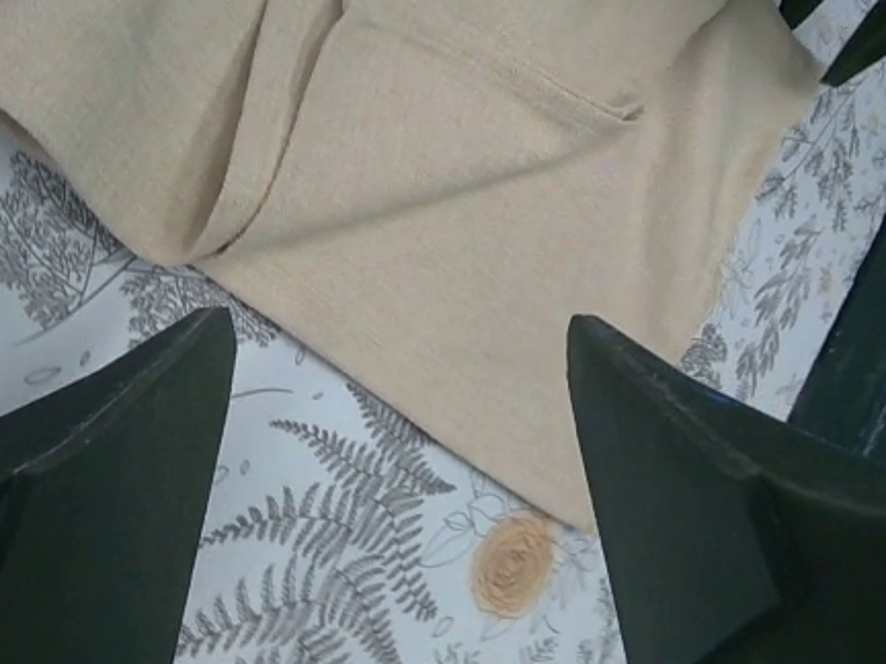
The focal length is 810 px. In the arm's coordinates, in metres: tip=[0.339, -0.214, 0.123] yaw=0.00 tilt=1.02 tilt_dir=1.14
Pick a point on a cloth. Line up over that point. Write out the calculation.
Cloth: at (376, 25)
Spot straight below the gripper: (204, 296)
Offset right in the image ≈ 0.054 m
Offset up in the image ≈ 0.085 m
Image right, in the arm's axes = (cos(yaw), sin(yaw)) = (cos(0.00), sin(0.00)) = (1.000, 0.000)
Image up, in the arm's axes = (-sin(yaw), cos(yaw)) = (0.000, 1.000)
Move = offset right × image right + offset up × image up = 0.054 × (1.000, 0.000) + 0.085 × (0.000, 1.000) = (0.054, 0.085) m
Target = tip + move = (0.339, -0.214) + (0.054, 0.085) = (0.393, -0.129) m
Length of the move = √(0.054² + 0.085²) = 0.101 m
Lined up to begin with (within 0.02 m)? 0.101 ≥ 0.02, so no
